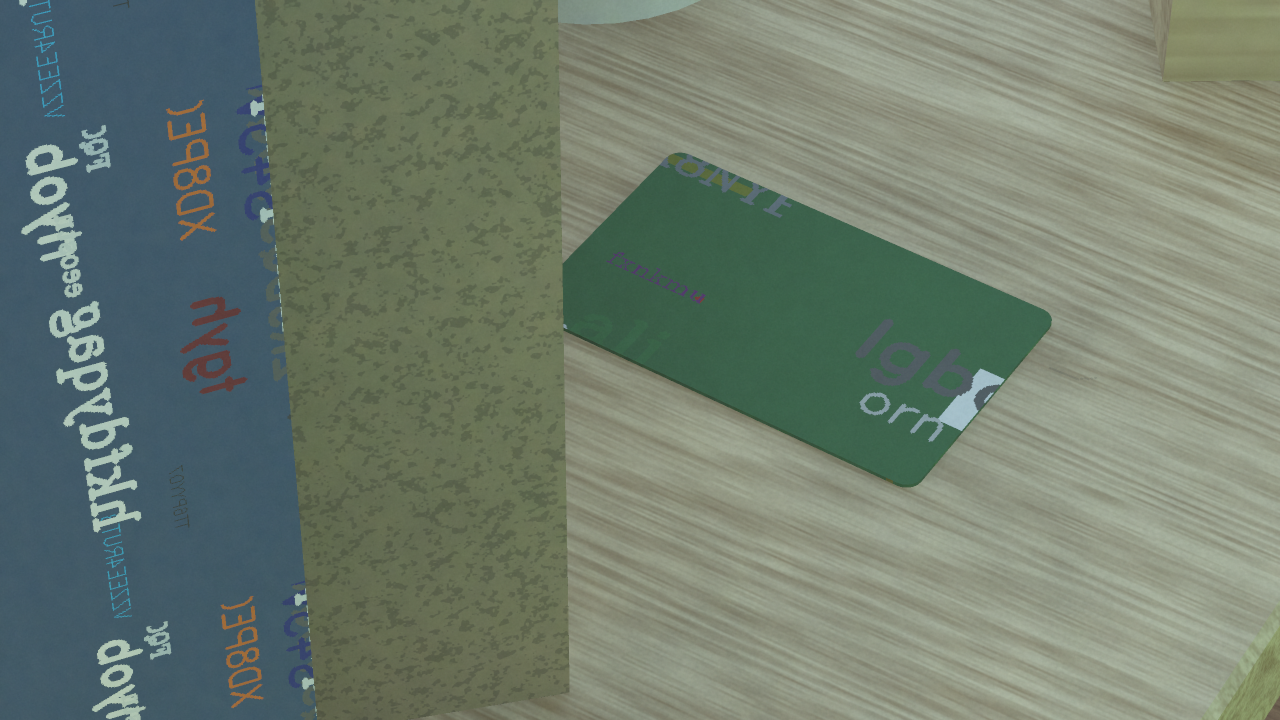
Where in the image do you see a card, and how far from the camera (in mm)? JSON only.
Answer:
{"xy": [796, 318], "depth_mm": 747}

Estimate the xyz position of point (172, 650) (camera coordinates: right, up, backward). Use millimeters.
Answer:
(-62, -38, -525)

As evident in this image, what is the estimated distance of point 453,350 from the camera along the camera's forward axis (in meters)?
0.62

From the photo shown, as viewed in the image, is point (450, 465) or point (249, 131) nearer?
point (249, 131)

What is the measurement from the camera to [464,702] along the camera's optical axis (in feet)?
2.22

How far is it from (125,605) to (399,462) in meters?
0.12

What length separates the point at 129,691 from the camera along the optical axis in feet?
1.73

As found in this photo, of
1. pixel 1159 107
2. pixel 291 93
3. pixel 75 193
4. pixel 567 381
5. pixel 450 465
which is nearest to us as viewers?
pixel 75 193

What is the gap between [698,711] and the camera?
26.74 inches

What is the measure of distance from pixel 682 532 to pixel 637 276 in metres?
0.07

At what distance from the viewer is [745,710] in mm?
679

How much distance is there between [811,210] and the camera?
0.77 metres

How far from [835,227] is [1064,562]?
9.4 cm

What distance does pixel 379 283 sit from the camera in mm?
605

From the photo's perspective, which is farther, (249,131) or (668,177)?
(668,177)

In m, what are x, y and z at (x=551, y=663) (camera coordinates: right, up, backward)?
(-0.015, -0.052, -0.676)

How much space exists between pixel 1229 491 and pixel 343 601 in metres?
0.17

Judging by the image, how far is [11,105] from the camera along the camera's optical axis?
0.45 meters
